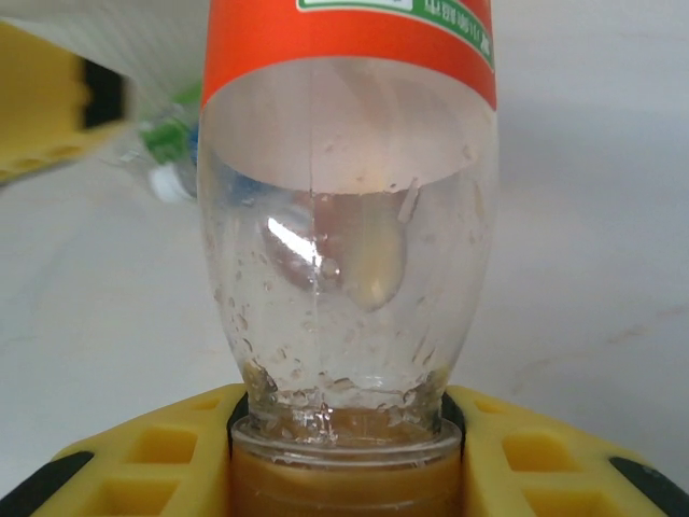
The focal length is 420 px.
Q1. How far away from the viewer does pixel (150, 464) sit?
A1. 0.060 metres

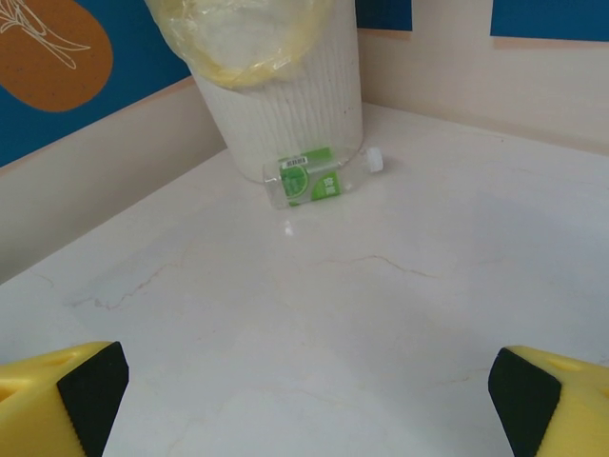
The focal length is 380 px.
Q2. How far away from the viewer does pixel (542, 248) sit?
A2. 0.376 metres

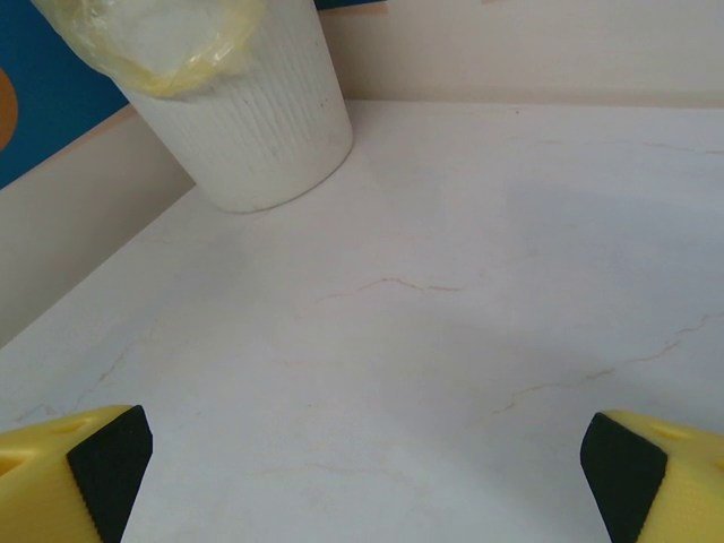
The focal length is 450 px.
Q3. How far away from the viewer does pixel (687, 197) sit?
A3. 0.349 metres

